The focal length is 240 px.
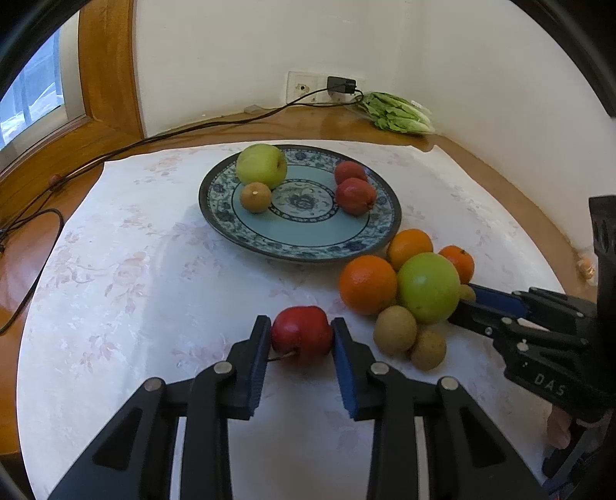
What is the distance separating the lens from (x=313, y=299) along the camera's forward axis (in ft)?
0.478

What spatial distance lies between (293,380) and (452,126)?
30.49 inches

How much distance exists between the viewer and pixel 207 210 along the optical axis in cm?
16.2

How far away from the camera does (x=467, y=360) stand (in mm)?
124

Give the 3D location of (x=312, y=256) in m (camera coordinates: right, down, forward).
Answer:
(0.008, -0.005, 0.153)

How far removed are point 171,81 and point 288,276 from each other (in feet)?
1.409

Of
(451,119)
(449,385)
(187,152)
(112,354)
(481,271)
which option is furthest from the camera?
(451,119)

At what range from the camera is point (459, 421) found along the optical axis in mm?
47

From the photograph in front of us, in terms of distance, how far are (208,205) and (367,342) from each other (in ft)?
0.490

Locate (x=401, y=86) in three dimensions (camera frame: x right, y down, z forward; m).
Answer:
(0.340, -0.594, 0.559)

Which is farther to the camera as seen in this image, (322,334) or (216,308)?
(216,308)

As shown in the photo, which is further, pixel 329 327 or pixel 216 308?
pixel 216 308

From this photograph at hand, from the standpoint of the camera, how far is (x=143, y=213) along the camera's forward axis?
0.181 meters

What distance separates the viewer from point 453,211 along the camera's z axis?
0.778 ft

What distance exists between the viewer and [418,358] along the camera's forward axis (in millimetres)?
110

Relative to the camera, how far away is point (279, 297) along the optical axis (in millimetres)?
144

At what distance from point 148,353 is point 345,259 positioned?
0.135 metres
